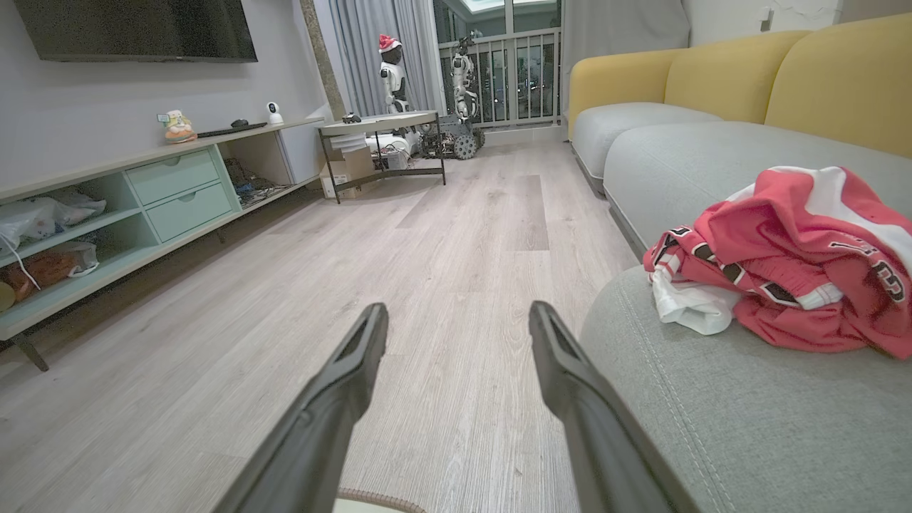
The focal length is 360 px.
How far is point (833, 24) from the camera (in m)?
1.420
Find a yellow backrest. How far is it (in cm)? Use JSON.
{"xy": [841, 98], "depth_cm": 104.1}
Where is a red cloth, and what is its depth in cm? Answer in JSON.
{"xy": [802, 243], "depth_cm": 26.5}
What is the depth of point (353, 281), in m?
1.318
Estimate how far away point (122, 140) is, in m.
1.662
